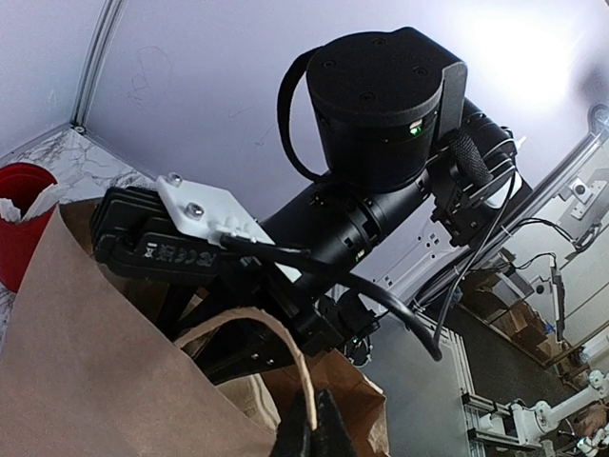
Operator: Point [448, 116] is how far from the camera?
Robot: Roughly 14.6 cm.
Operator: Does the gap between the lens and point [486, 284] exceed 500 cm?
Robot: No.
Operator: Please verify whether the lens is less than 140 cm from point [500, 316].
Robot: No.
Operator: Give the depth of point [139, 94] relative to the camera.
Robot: Roughly 60.5 cm.
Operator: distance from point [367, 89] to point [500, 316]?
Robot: Roughly 378.7 cm.
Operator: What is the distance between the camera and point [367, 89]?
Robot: Roughly 11.4 cm.
